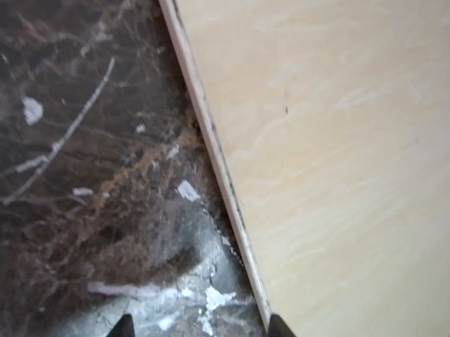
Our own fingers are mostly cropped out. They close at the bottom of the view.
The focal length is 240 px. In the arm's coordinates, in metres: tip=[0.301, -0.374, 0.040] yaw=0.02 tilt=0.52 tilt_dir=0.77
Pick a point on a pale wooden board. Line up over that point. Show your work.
Pale wooden board: at (388, 140)
Spot straight below the gripper: (178, 290)
Gap right in the image: about 0.121 m
Gap up in the image: about 0.070 m
Image right, in the arm's axes = (cos(yaw), sin(yaw)) = (cos(0.02), sin(0.02)) = (1.000, 0.020)
Image up, in the arm's axes = (-sin(yaw), cos(yaw)) = (-0.020, 1.000)
Move = gap right * image right + gap up * image up = 0.121 * (1.000, 0.020) + 0.070 * (-0.020, 1.000) = (0.120, 0.072) m
New position = tip + move = (0.301, -0.374) + (0.120, 0.072) = (0.421, -0.302) m
Length of the move = sqrt(0.120^2 + 0.072^2) = 0.140 m
Already lined up (within 0.02 m)? 0.140 >= 0.02, so no
